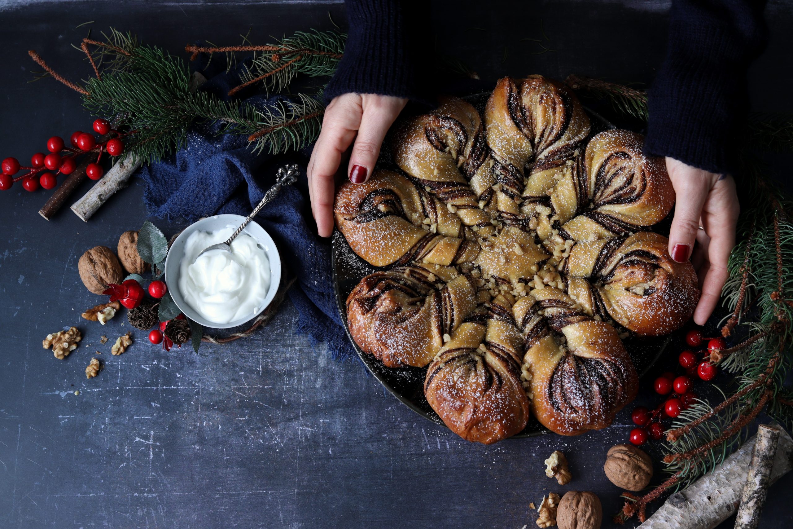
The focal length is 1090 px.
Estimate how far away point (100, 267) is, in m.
1.015
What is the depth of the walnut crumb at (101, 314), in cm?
102.8
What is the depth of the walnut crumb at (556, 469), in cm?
100.5
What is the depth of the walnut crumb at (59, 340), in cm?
102.5
